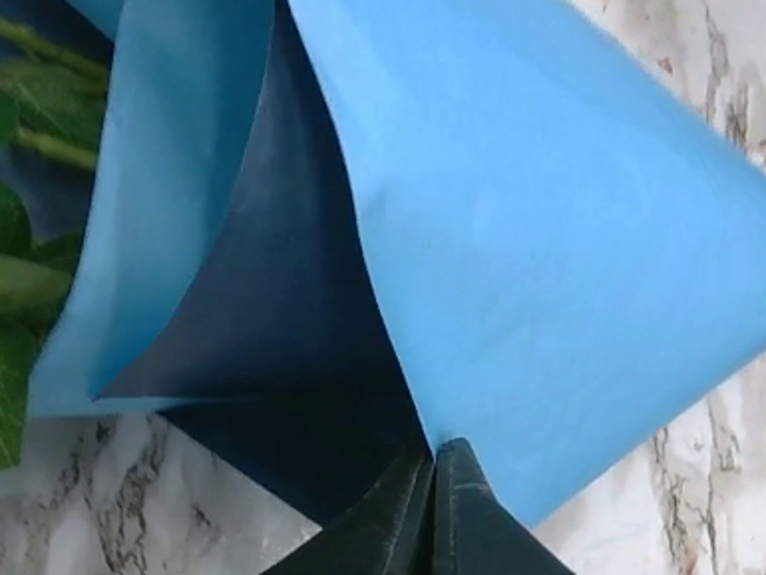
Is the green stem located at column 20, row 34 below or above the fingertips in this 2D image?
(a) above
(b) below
(a) above
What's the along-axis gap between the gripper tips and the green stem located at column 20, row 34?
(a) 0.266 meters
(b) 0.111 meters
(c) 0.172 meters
(b) 0.111 meters
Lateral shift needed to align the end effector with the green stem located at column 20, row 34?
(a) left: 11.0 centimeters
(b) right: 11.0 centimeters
(a) left: 11.0 centimeters
